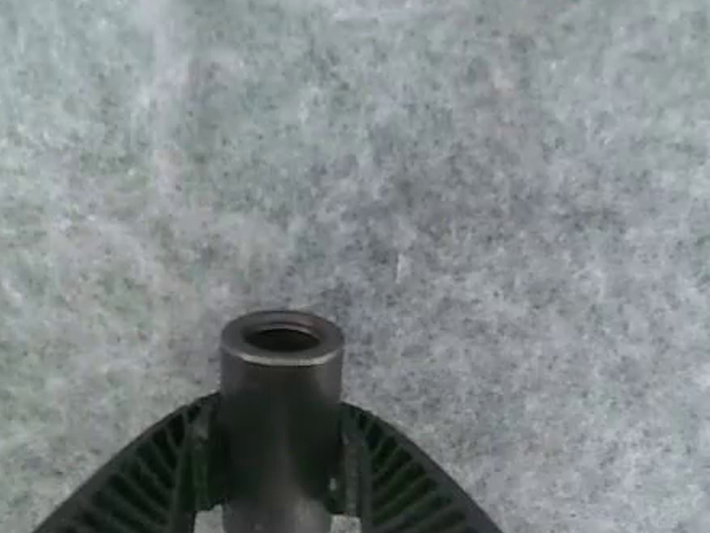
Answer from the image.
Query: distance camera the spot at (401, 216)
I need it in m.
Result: Around 0.132 m.
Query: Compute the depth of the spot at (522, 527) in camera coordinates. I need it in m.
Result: The depth is 0.140 m.
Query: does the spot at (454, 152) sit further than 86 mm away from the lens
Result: yes
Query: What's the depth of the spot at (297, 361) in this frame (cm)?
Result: Looks like 10.6 cm.
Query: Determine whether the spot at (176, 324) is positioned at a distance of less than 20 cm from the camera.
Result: yes
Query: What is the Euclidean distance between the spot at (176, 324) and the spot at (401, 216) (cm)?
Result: Roughly 4.5 cm in a straight line.
